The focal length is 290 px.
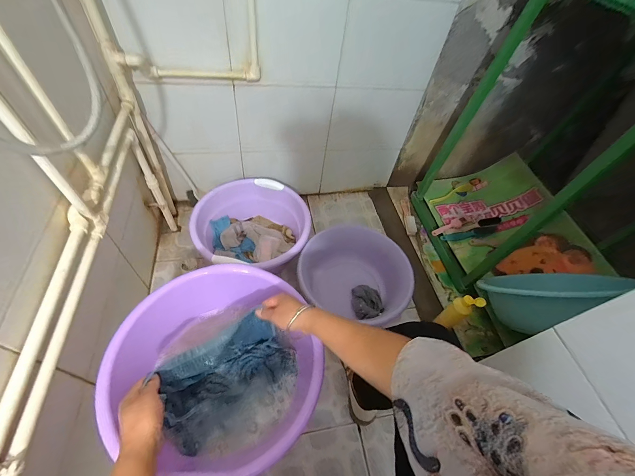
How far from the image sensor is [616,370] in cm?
43.4

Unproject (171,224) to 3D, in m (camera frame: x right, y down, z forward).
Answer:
(-0.541, -0.049, 1.074)

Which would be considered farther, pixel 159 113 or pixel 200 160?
pixel 200 160

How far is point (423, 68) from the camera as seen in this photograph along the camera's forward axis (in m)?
0.966

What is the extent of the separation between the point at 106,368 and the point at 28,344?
0.114m

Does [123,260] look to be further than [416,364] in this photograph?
Yes

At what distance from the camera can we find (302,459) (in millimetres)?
720

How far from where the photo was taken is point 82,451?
21.17 inches

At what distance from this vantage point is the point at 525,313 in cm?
79.0

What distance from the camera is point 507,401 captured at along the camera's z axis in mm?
272

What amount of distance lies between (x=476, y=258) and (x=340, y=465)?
0.789 meters

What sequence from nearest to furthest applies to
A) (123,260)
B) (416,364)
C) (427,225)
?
(416,364) < (123,260) < (427,225)

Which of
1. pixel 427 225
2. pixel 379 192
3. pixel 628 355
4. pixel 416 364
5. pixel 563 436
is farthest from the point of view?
pixel 379 192

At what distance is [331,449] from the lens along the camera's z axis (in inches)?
28.93

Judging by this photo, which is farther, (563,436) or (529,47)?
(529,47)

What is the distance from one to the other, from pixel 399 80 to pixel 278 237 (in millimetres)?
695

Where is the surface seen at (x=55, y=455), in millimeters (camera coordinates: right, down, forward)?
(-450, 375, 499)

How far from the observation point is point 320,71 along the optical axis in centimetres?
91.3

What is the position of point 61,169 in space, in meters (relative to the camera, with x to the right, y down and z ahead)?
(-0.521, -0.139, 0.591)

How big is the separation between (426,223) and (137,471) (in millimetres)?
1115

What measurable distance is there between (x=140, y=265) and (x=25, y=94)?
532mm

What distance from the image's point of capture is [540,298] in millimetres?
744

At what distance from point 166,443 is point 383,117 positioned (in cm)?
113.4
